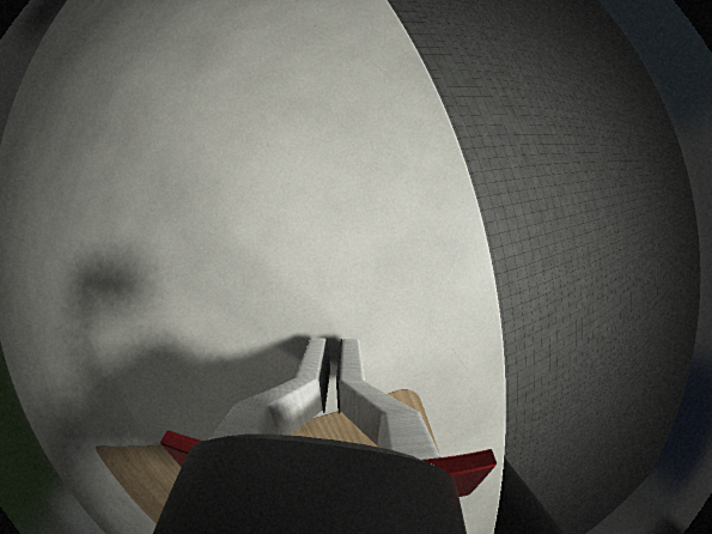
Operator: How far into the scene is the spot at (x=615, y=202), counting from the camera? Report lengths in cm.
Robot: 106.5
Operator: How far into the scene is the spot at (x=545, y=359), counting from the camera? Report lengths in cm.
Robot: 106.7
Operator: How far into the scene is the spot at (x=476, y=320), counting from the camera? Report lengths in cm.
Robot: 11.9
